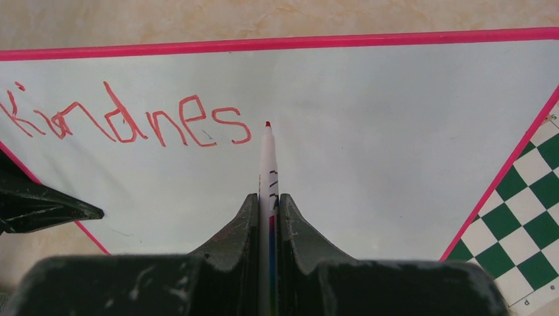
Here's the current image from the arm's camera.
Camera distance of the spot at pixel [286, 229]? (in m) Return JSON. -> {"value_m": 0.095}
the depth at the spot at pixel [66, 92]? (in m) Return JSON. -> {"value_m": 0.199}
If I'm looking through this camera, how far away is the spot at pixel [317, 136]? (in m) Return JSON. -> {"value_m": 0.214}
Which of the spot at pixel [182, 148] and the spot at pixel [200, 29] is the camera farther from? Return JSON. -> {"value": "spot at pixel [200, 29]"}
